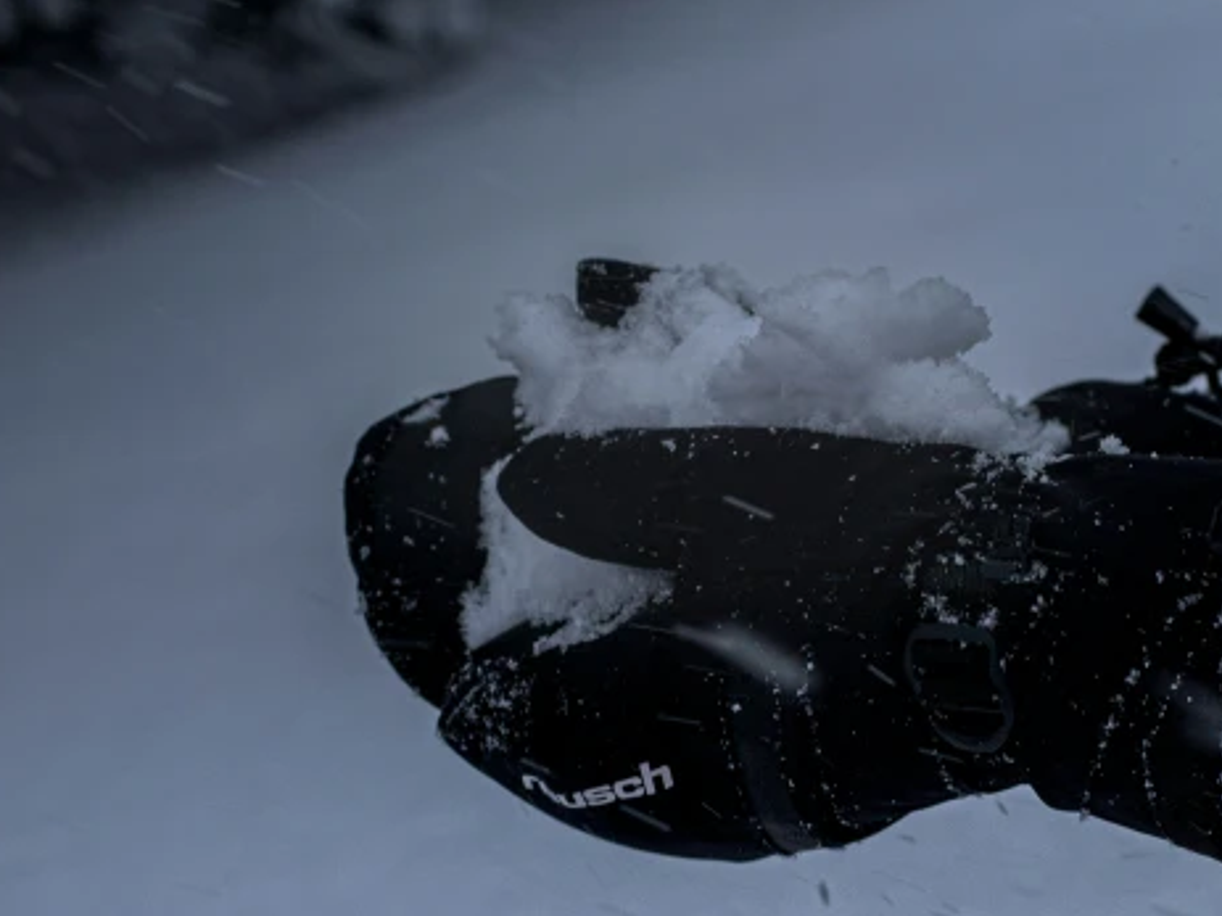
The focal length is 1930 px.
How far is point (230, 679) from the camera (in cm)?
74.5
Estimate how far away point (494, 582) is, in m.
0.584
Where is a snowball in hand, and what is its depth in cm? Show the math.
Pixel: (729, 384)
Opposite edges: (486, 494), (977, 310)
Apparent size = sqrt((977 - 486)^2 + (494 - 310)^2) = 524 px
True size ≈ 15.1 cm
Depth = focal length * true size / apparent size = 1930 * 15.1 / 524 = 55.6 cm
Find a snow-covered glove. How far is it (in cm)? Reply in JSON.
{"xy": [869, 621], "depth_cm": 49.4}
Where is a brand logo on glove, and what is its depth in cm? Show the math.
Pixel: (605, 790)
Opposite edges: (521, 785), (671, 782)
Apparent size = sqrt((671 - 521)^2 + (785 - 782)^2) = 150 px
True size ≈ 4.1 cm
Depth = focal length * true size / apparent size = 1930 * 4.1 / 150 = 52.8 cm
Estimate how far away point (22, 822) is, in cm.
69.7
